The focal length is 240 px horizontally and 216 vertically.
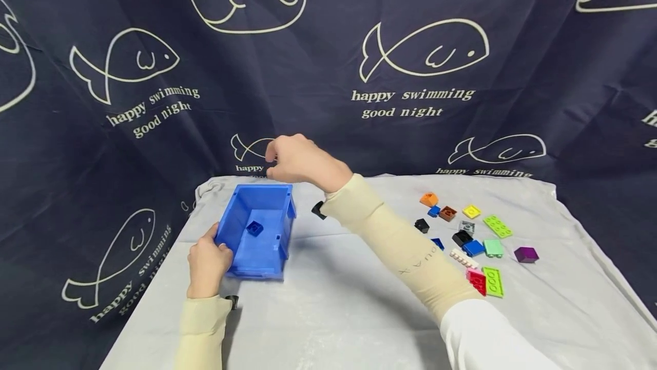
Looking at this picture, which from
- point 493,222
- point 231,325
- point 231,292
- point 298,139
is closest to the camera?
point 298,139

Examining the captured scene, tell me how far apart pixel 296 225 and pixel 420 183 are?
1.241ft

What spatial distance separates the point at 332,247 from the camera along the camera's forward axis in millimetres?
602

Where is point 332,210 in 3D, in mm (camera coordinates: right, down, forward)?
(14, 40, 341)

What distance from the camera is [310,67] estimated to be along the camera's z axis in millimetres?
488

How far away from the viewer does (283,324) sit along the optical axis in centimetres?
49.0

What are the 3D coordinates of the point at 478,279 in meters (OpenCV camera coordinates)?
(0.333, 0.224, 0.517)

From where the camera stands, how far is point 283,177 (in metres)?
0.349

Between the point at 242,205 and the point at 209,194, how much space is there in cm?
17.9

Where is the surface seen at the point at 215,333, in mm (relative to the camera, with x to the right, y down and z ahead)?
(-182, 280, 409)

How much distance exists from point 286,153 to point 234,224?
36.3 centimetres

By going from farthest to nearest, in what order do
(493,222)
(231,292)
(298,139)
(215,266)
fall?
(493,222)
(231,292)
(215,266)
(298,139)

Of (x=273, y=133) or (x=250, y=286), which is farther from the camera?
(x=273, y=133)

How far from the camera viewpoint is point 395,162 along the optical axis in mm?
740

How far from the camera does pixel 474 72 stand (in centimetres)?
47.7

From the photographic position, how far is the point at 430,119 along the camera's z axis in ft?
1.895

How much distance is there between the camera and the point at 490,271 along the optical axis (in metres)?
0.534

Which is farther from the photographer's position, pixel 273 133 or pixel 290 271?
pixel 273 133

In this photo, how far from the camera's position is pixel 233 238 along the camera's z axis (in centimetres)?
61.3

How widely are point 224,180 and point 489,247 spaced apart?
0.787 meters

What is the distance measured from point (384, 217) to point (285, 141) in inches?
7.37

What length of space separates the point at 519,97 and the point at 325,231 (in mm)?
553
